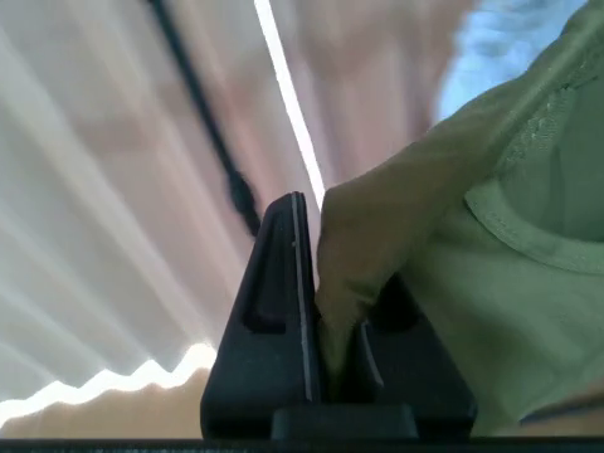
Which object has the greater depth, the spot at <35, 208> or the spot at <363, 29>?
spot at <35, 208>

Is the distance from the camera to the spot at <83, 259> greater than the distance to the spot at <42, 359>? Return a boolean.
False

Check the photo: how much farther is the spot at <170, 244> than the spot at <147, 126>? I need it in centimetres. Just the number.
19.0

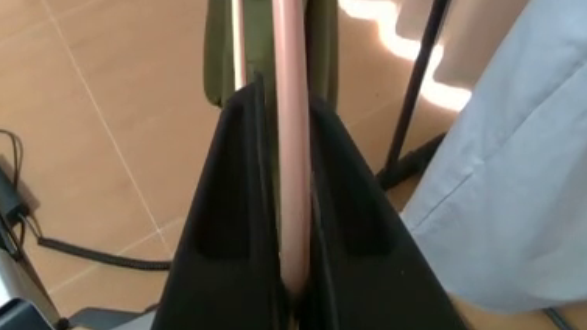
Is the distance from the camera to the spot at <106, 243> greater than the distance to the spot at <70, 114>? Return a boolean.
False

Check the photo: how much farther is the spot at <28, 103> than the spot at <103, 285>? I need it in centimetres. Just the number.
25.0

